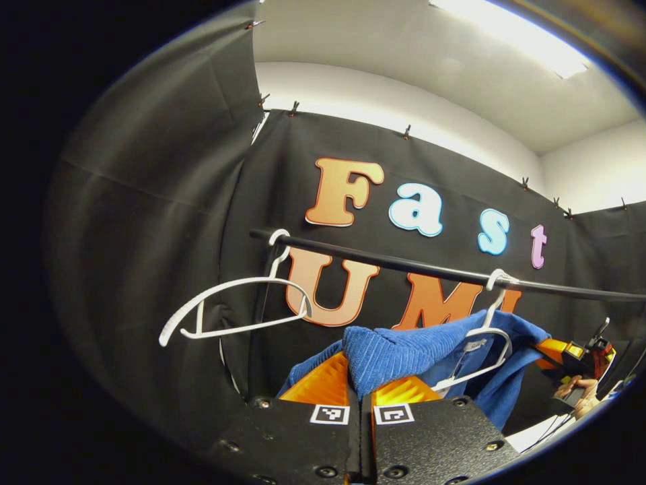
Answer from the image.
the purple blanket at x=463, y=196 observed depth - No purple blanket visible.
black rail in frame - Yes.
